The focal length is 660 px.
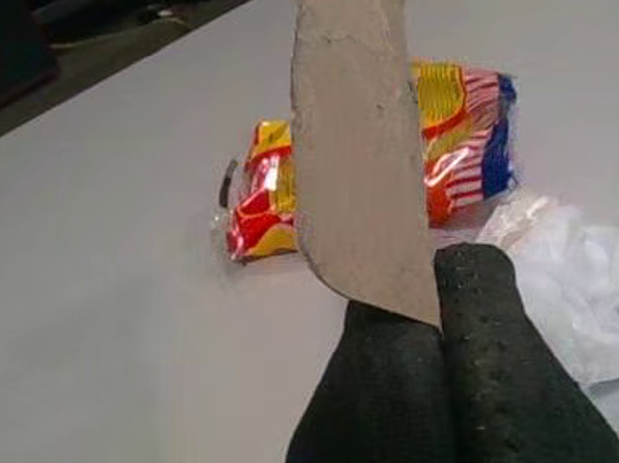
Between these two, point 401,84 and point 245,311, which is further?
point 245,311

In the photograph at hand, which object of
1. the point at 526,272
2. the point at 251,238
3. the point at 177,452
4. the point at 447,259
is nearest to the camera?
the point at 447,259

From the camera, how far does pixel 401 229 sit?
8.0 cm

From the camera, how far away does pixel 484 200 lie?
0.223 metres

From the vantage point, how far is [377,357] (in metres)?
0.068

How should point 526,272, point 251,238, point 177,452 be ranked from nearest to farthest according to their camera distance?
point 526,272 → point 177,452 → point 251,238

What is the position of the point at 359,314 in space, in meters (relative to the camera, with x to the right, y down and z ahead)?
(0.006, 0.010, 0.077)

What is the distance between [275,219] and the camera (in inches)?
10.40

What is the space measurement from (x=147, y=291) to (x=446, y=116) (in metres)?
0.145

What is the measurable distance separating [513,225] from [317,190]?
4.43 inches

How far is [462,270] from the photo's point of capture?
0.083m

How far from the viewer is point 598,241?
164mm

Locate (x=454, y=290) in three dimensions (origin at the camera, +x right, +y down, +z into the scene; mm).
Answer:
(18, 7, 79)

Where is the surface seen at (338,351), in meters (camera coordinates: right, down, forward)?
(0.003, 0.014, 0.076)

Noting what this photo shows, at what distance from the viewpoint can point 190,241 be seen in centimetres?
30.1

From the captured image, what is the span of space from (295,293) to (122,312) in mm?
76

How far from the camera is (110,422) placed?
22.3 cm

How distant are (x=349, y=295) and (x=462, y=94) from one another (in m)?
0.214

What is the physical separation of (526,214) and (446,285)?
0.111 metres

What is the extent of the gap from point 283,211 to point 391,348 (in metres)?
0.199

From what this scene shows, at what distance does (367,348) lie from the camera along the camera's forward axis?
0.229 feet

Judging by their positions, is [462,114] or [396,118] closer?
[396,118]

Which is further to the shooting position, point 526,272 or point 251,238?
point 251,238
